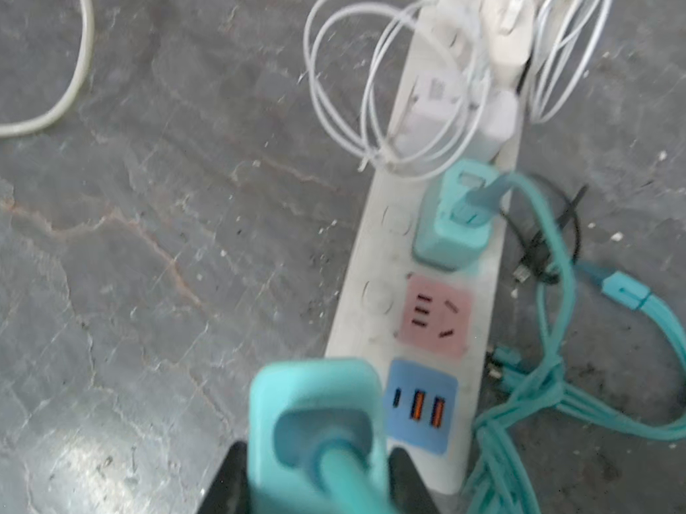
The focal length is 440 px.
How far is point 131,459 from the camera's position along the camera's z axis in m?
0.238

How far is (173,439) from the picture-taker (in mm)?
242

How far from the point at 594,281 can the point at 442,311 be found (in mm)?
111

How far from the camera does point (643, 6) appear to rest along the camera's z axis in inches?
13.27

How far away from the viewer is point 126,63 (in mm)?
295

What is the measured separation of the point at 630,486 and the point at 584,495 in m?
0.026

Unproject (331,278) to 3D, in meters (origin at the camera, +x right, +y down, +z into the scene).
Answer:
(-0.009, 0.011, 0.268)

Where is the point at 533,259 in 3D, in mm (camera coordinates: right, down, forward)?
(115, 0, 277)

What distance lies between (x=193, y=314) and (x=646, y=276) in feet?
0.901

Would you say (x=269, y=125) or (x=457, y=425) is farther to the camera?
(x=269, y=125)

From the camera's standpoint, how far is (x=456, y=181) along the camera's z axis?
8.10 inches

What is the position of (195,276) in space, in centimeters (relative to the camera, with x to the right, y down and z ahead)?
(-8.9, 1.0, 26.3)

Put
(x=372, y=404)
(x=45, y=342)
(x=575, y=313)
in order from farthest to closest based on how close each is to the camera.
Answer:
1. (x=575, y=313)
2. (x=45, y=342)
3. (x=372, y=404)

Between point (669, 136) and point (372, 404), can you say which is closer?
point (372, 404)

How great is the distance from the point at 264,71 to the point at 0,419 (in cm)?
24.8

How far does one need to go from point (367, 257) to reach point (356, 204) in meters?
0.050

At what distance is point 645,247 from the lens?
28.8cm

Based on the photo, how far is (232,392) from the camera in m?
0.249

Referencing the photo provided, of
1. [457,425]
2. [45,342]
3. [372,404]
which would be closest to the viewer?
[372,404]

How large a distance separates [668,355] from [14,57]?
0.459 m

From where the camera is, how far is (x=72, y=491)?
0.233 m

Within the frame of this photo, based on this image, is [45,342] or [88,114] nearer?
[45,342]

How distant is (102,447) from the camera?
23.8cm
